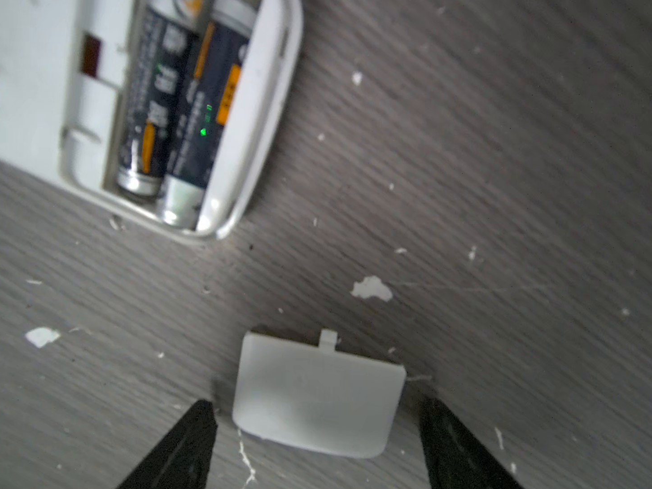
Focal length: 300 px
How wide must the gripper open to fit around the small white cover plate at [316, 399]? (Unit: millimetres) around 50 mm
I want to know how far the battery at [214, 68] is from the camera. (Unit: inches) around 2.3 in
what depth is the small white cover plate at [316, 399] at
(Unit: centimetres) around 9.3 cm
